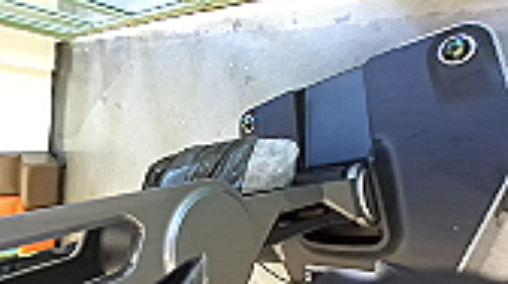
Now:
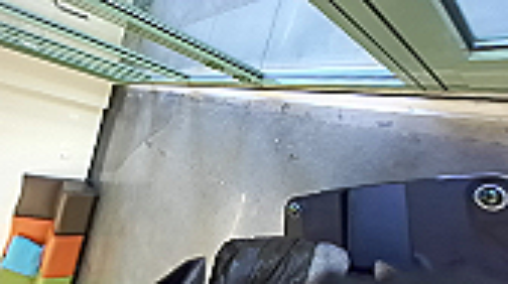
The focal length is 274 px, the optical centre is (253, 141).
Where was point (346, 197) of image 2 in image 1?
[302, 99]
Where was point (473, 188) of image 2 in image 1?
[437, 44]
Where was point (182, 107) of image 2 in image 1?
[131, 50]
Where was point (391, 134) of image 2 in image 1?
[349, 28]
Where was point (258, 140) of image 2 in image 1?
[212, 68]
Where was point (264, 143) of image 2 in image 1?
[219, 70]
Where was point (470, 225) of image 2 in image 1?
[433, 88]
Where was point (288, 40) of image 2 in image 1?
out of view
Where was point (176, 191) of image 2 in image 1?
[139, 143]
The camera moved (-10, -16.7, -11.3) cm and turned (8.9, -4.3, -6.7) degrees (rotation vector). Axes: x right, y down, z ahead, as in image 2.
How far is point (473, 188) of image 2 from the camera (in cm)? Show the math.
Match in image 1: (437, 44)
Lens distortion: small
With the camera's turn undone = (437, 44) rotated by (-8.9, 4.3, 6.7) degrees = (469, 109)
Parallax in y = 109 - 188 = -79 px
Pixels from centre = 109 - 141 = -32 px
Depth = (focal length · move down - pixels from centre · move ahead) / parallax = (274 · (-16.7) - (-32) · (-11.3)) / (-79) = (-4575.8 - 361.6) / (-79) = -4937.4 / (-79) = 62.5 cm
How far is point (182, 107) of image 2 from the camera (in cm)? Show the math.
Match in image 1: (131, 50)
Lens distortion: small
With the camera's turn undone = (131, 50) rotated by (-8.9, 4.3, 6.7) degrees = (167, 86)
Parallax in y = 86 - 107 = -21 px
Pixels from centre = 86 - 141 = -55 px
Depth = (focal length · move down - pixels from centre · move ahead) / parallax = (274 · (-16.7) - (-55) · (-11.3)) / (-21) = (-4575.8 - 621.5) / (-21) = -5197.3 / (-21) = 247.5 cm
